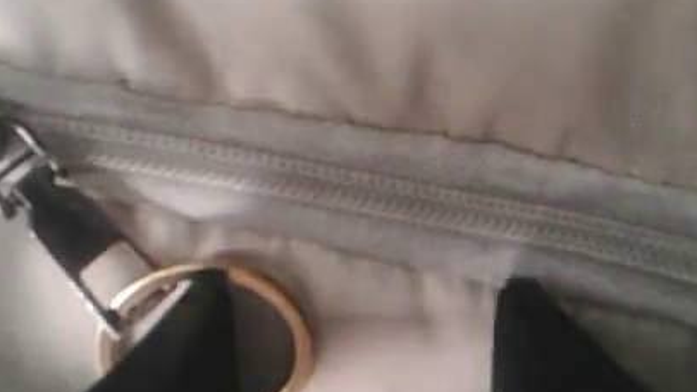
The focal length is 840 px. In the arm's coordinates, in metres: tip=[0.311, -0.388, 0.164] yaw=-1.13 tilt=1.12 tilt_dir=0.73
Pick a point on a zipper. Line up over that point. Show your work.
Zipper: pixel (303, 167)
Going straight down, the gripper lands at: (364, 342)
Error right in the picture ≈ 0.004 m
Error up in the picture ≈ 0.014 m
Picture right, in the arm's axes = (cos(yaw), sin(yaw)) = (cos(-1.13), sin(-1.13)) = (0.427, -0.904)
Picture up, in the arm's axes = (-sin(yaw), cos(yaw)) = (0.904, 0.427)
Move = error right × picture right + error up × picture up = 0.004 × (0.427, -0.904) + 0.014 × (0.904, 0.427) = (0.014, 0.002) m
Goal = tip + move = (0.311, -0.388) + (0.014, 0.002) = (0.325, -0.386) m
Distance to move = √(0.014² + 0.002²) = 0.014 m
Lined up before the move (within 0.02 m)? 0.014 < 0.02, so yes
